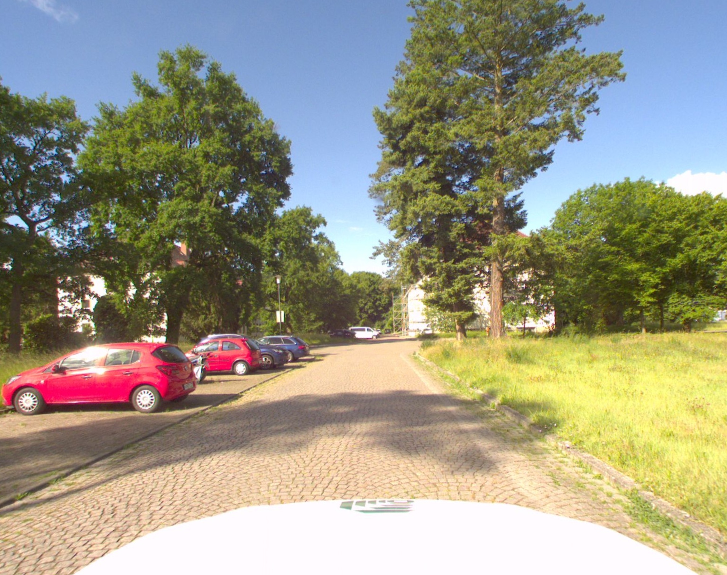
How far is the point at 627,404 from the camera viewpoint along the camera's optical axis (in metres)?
7.23

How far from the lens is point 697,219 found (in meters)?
34.1

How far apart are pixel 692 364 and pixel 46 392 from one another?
1620 centimetres

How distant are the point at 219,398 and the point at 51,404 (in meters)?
3.48

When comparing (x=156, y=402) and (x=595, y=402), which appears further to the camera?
(x=156, y=402)

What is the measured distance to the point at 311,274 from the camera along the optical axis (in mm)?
75274

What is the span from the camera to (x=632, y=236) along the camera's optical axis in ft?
118

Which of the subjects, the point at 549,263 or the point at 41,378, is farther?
the point at 549,263

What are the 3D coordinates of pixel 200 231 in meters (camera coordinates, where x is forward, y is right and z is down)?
(36.44, -12.73, -4.20)

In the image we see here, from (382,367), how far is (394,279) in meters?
18.1

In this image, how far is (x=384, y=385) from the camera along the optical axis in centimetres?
1221

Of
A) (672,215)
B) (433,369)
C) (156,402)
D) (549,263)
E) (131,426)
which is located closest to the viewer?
(131,426)

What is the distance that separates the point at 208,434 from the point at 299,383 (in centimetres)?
623

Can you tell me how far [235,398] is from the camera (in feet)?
37.4

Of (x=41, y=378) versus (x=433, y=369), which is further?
(x=433, y=369)

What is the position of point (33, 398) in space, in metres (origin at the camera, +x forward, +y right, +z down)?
(9.61, -6.98, 2.33)

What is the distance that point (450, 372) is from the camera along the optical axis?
48.7 ft

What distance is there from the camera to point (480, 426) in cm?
685

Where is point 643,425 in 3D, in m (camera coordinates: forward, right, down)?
(5.71, 3.62, 1.76)

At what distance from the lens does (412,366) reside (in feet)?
61.8

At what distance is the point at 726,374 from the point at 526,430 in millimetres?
7332

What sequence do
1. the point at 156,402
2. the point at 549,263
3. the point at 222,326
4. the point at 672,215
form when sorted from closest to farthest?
the point at 156,402 < the point at 549,263 < the point at 672,215 < the point at 222,326

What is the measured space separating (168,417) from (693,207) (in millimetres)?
37525
